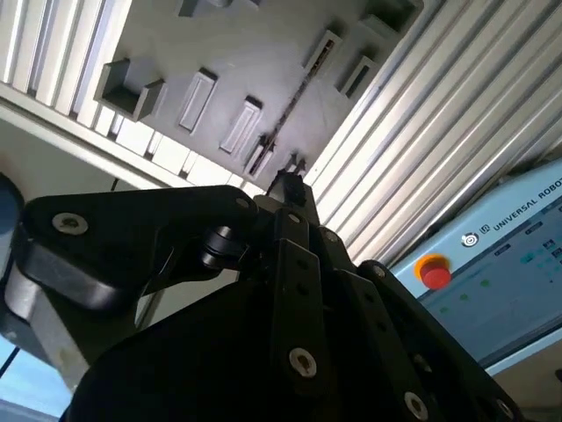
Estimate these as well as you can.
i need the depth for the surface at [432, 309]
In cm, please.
41.0 centimetres
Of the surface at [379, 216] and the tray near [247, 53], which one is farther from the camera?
the surface at [379, 216]
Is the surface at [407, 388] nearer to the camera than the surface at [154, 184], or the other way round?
the surface at [407, 388]
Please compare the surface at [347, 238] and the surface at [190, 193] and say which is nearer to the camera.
the surface at [190, 193]
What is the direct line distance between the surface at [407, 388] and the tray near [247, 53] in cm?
29.5 centimetres
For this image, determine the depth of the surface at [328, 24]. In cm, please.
28.9 centimetres
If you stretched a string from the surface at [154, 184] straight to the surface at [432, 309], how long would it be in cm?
35.0 centimetres
